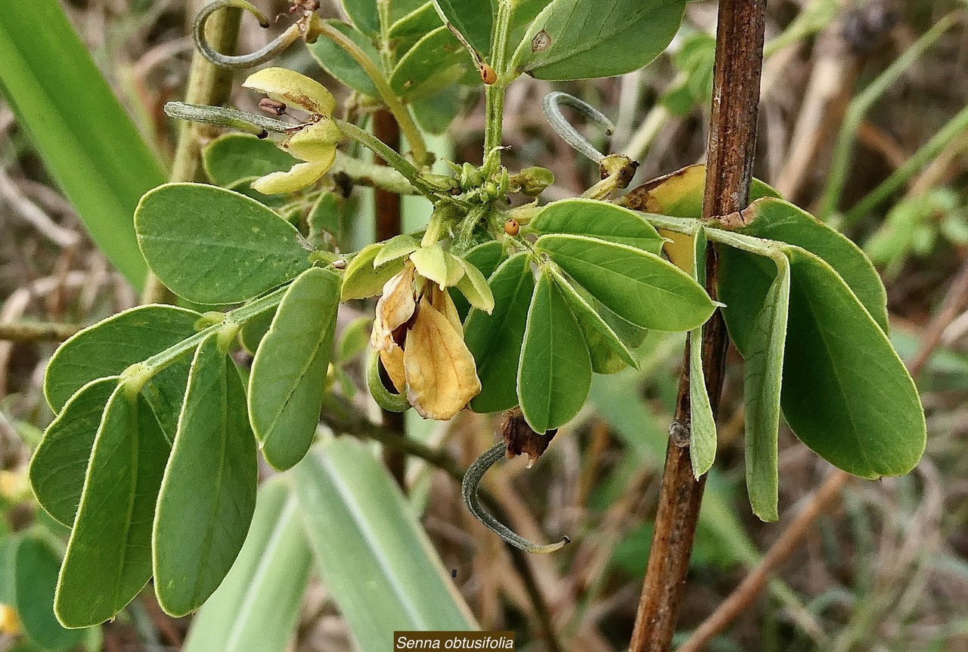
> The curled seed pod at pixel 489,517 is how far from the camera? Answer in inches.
Maybe 8.1 in.
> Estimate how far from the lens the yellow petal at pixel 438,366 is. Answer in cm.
Approximately 18.3 cm.
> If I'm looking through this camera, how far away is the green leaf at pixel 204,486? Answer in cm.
Roughly 18.5 cm.
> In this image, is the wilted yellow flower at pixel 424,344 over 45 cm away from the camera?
no
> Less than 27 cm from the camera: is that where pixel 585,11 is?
yes
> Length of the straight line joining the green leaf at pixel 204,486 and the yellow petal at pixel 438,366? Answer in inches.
Straight line: 1.7 in.
